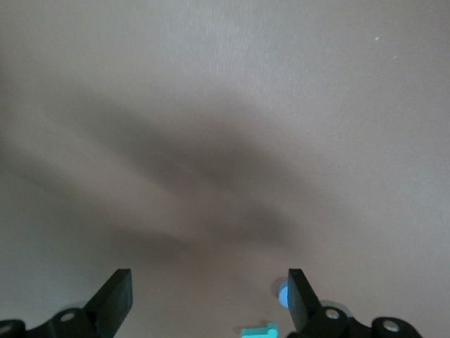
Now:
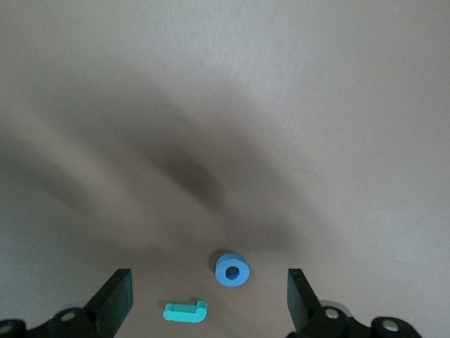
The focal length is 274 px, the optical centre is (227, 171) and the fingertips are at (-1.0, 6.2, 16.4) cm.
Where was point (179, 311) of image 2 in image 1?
[253, 334]
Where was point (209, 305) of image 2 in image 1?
[278, 326]
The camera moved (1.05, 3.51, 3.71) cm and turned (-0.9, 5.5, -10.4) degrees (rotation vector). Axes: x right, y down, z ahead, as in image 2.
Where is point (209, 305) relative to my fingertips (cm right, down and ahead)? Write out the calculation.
In image 1: (278, 326)
Lens distortion: small, but there's too little parallax to triangulate reliably
Depth: about 21.6 cm
Right of the camera = (x - centre x) * depth / focal length = (209 - 227) * 21.6 / 274 = -1.4 cm
Down from the camera = (y - centre y) * depth / focal length = (305 - 171) * 21.6 / 274 = 10.6 cm
Offset = (right, down, depth) - fingertips = (-1.4, 10.6, 21.6) - (-1.0, 6.2, 16.4) = (-0.4, 4.4, 5.2) cm
Between the fingers? no
